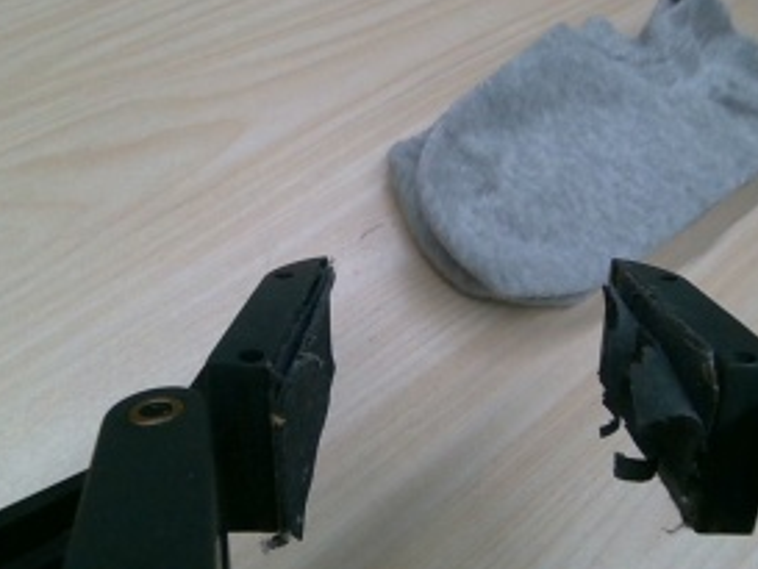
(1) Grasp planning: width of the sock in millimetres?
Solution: 75 mm
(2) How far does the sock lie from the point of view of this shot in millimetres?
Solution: 191 mm
